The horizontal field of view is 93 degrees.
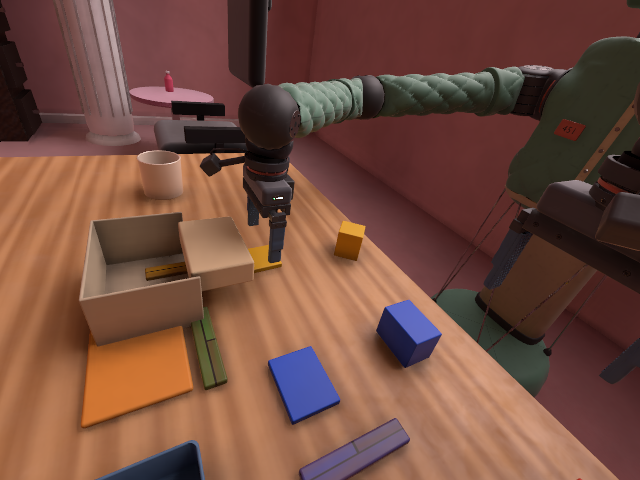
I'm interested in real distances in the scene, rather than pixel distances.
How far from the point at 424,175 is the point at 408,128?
453 mm

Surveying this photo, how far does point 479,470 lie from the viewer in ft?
1.12

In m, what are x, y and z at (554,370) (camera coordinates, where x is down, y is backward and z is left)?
(0.608, -1.425, -1.093)

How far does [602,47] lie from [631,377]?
5.060 feet

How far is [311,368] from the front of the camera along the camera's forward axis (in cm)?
40.5

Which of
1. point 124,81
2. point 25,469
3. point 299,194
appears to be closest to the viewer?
point 25,469

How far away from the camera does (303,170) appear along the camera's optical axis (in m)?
3.04

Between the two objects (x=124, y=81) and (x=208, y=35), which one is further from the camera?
(x=208, y=35)

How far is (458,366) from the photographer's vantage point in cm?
45.4

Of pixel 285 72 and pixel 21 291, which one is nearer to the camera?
pixel 21 291

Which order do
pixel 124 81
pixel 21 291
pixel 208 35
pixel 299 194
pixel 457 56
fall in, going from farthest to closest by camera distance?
pixel 208 35 > pixel 124 81 > pixel 457 56 > pixel 299 194 > pixel 21 291

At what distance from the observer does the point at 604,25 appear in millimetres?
1492

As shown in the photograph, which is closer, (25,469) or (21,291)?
(25,469)

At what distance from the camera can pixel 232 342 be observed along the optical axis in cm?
43.1

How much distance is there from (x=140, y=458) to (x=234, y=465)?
0.306ft

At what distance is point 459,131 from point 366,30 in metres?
1.55

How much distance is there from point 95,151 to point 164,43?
1.43m

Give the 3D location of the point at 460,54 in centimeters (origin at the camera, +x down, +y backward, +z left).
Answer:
(-131.5, -216.6, -99.6)

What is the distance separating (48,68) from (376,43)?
10.305 feet

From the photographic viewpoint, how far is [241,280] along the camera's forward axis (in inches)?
18.27

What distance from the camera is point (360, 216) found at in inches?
94.84

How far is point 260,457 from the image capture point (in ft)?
1.05

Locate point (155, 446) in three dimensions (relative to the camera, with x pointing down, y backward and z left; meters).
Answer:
(0.213, -0.316, 0.170)
